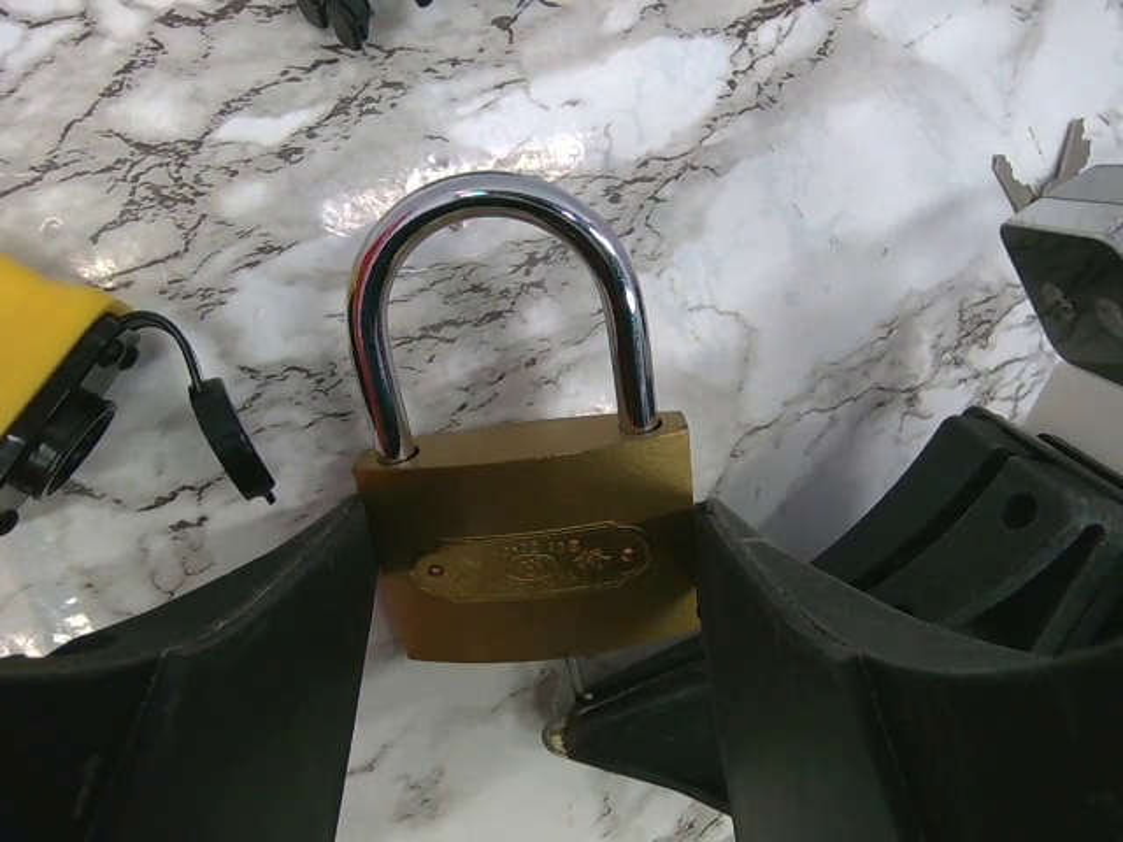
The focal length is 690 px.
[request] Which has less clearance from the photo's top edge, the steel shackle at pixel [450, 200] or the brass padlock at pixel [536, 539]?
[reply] the steel shackle
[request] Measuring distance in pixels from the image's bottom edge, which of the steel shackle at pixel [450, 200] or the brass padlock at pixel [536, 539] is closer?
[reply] the brass padlock
